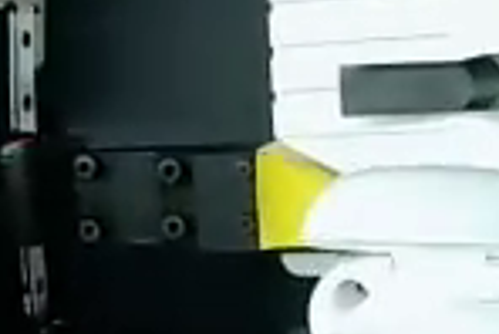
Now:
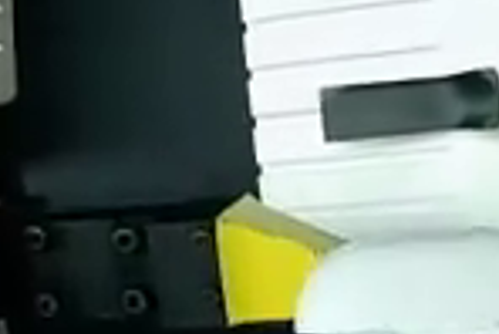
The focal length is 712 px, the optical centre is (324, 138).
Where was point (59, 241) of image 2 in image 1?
[106, 170]
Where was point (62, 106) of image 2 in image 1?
[92, 70]
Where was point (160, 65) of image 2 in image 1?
[186, 39]
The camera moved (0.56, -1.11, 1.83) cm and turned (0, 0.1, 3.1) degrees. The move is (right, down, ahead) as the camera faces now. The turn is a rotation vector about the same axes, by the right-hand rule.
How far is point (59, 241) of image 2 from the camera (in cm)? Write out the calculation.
Same point in image 1: (106, 170)
Lens distortion: too large to triangulate
Depth ≈ 13.2 cm
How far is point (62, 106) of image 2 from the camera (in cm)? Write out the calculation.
Same point in image 1: (92, 70)
Lens distortion: too large to triangulate
Depth ≈ 33.4 cm
